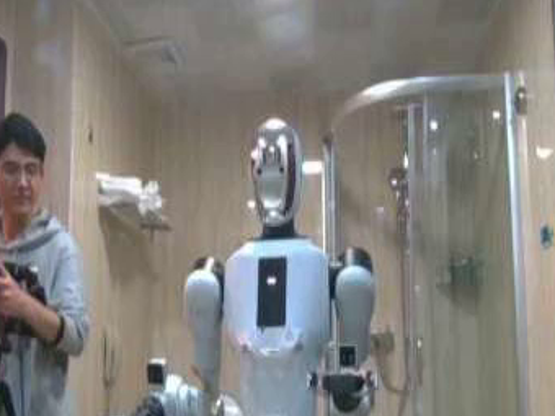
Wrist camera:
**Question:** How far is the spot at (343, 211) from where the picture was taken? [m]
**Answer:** 2.567m

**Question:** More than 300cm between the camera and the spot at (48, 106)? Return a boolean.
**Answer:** False

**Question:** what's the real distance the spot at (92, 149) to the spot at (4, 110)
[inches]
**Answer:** 12.7in

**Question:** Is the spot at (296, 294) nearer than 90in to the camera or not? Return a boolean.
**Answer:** True

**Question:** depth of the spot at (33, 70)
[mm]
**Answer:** 2058mm

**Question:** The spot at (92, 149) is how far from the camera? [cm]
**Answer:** 217.3cm

